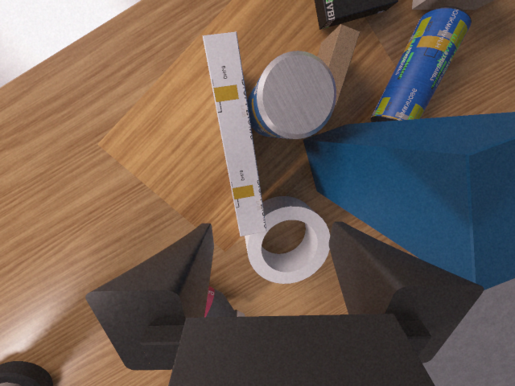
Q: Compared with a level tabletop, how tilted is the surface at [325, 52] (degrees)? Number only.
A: 90
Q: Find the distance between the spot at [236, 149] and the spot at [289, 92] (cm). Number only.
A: 6.5
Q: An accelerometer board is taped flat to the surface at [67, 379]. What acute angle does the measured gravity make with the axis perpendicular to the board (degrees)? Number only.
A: 0
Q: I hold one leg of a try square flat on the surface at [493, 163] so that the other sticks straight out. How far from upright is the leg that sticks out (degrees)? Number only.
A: 0
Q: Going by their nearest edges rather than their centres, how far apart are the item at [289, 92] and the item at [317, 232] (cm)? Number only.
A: 8.5
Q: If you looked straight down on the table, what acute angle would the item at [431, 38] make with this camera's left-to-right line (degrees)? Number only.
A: 67
